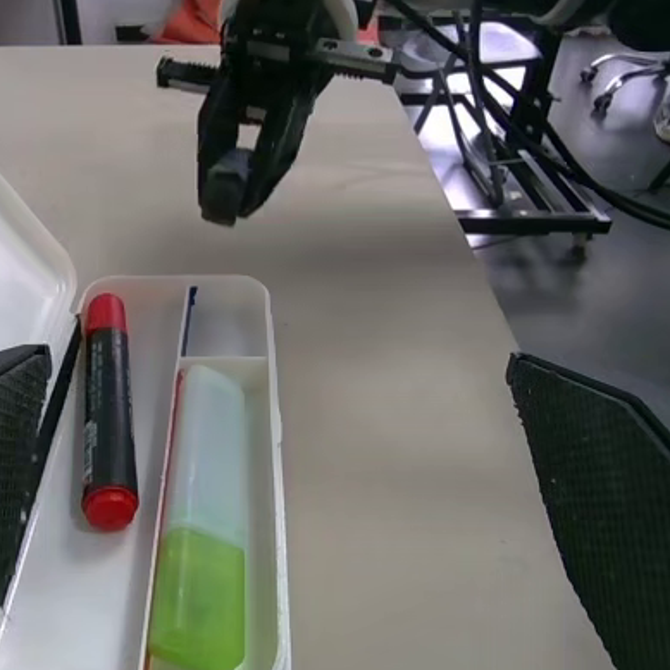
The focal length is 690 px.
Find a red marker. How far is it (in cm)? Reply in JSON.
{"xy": [111, 500], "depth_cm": 21.2}
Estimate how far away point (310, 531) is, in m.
0.223
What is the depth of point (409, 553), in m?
0.214
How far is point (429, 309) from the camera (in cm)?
31.4
